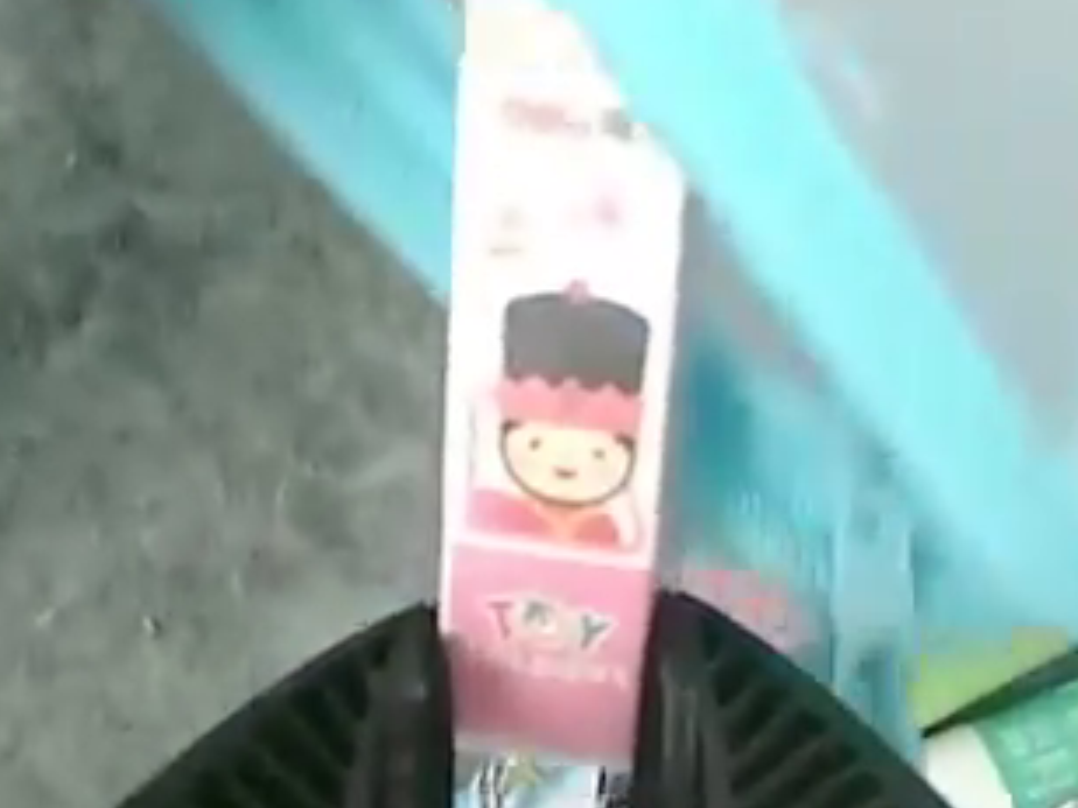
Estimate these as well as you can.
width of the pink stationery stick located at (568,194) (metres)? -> 0.018
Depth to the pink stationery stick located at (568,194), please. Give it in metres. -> 0.119
